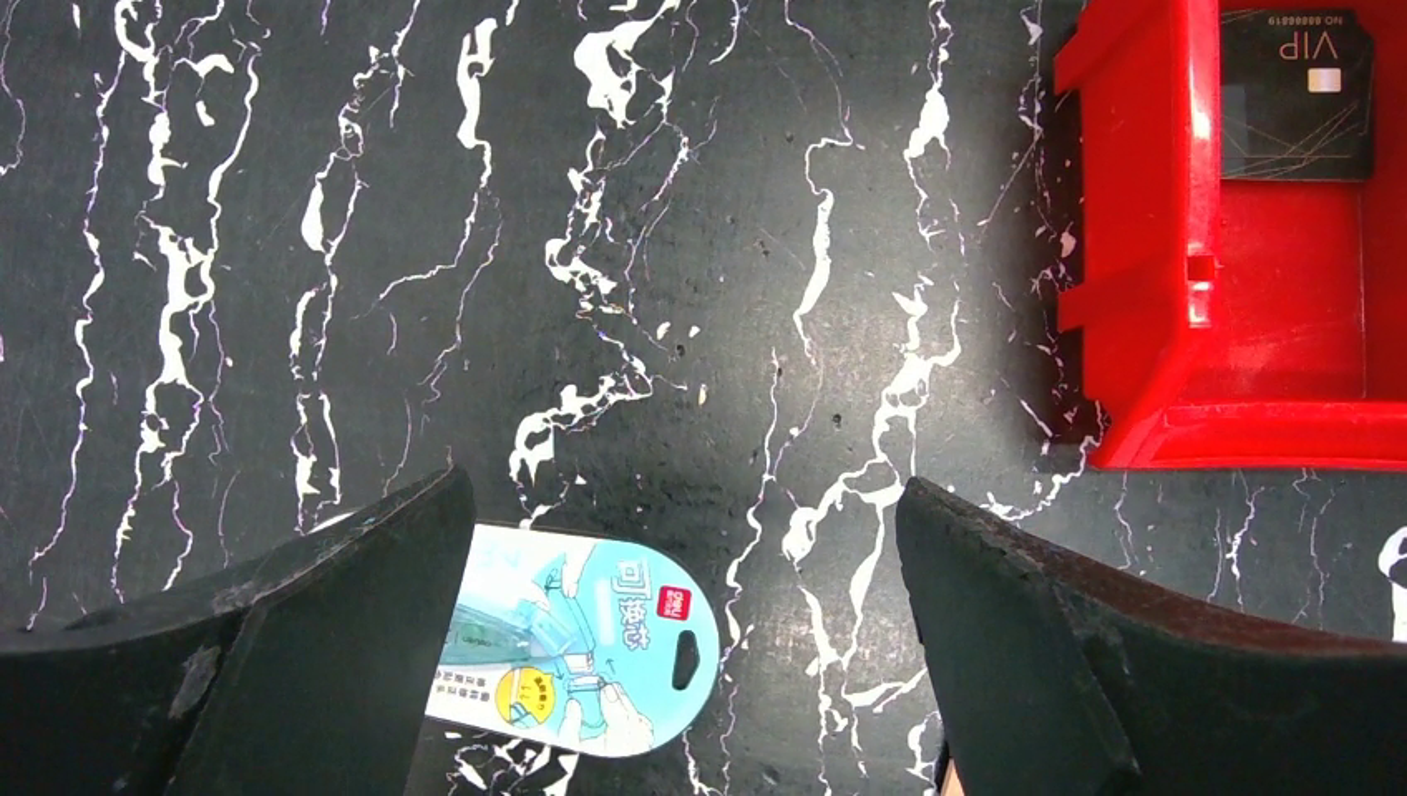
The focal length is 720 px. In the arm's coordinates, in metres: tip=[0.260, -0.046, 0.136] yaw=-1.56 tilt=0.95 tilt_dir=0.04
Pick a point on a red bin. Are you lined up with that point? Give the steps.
Red bin: at (1238, 299)
Going straight down, the gripper lands at: (697, 474)
Gap right in the image: about 0.199 m
Gap up in the image: about 0.064 m
Image right, in the arm's axes = (cos(yaw), sin(yaw)) = (cos(-1.56), sin(-1.56)) = (0.011, -1.000)
Image up, in the arm's axes = (-sin(yaw), cos(yaw)) = (1.000, 0.011)
Move = gap right * image right + gap up * image up = 0.199 * (0.011, -1.000) + 0.064 * (1.000, 0.011) = (0.066, -0.198) m
Goal = tip + move = (0.260, -0.046) + (0.066, -0.198) = (0.326, -0.244) m
Distance to move = sqrt(0.066^2 + (-0.198)^2) = 0.209 m
Lined up (within 0.02 m)? 0.209 >= 0.02, so no
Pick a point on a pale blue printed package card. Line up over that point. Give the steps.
Pale blue printed package card: at (578, 659)
Going straight down, the gripper lands at: (697, 474)
Gap right in the image: about -0.045 m
Gap up in the image: about -0.069 m
Image right, in the arm's axes = (cos(yaw), sin(yaw)) = (cos(-1.56), sin(-1.56)) = (0.011, -1.000)
Image up, in the arm's axes = (-sin(yaw), cos(yaw)) = (1.000, 0.011)
Move = gap right * image right + gap up * image up = -0.045 * (0.011, -1.000) + (-0.069) * (1.000, 0.011) = (-0.069, 0.044) m
Goal = tip + move = (0.260, -0.046) + (-0.069, 0.044) = (0.191, -0.002) m
Distance to move = sqrt((-0.069)^2 + 0.044^2) = 0.082 m
Already lined up (within 0.02 m)? 0.082 >= 0.02, so no
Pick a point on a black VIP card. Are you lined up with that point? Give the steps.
Black VIP card: at (1296, 53)
Going straight down, the gripper lands at: (697, 474)
Gap right in the image: about 0.216 m
Gap up in the image: about 0.150 m
Image right, in the arm's axes = (cos(yaw), sin(yaw)) = (cos(-1.56), sin(-1.56)) = (0.011, -1.000)
Image up, in the arm's axes = (-sin(yaw), cos(yaw)) = (1.000, 0.011)
Move = gap right * image right + gap up * image up = 0.216 * (0.011, -1.000) + 0.150 * (1.000, 0.011) = (0.152, -0.214) m
Goal = tip + move = (0.260, -0.046) + (0.152, -0.214) = (0.412, -0.260) m
Distance to move = sqrt(0.152^2 + (-0.214)^2) = 0.262 m
Lined up (within 0.02 m)? 0.262 >= 0.02, so no
